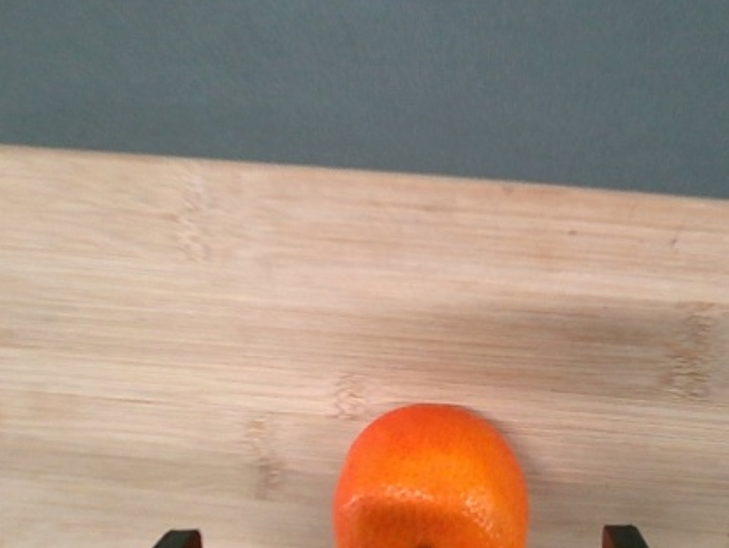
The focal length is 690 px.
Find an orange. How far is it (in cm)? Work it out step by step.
Pixel: (430, 496)
Edges: (333, 513), (527, 513)
Apparent size = 527 - 333 = 194 px
Actual size ~ 6.4 cm
Depth = focal length * actual size / apparent size = 690 * 6.4 / 194 = 22.8 cm
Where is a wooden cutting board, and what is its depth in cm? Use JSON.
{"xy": [191, 328], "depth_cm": 25.5}
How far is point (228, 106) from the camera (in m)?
0.246
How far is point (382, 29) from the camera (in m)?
0.238
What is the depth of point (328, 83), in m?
0.243
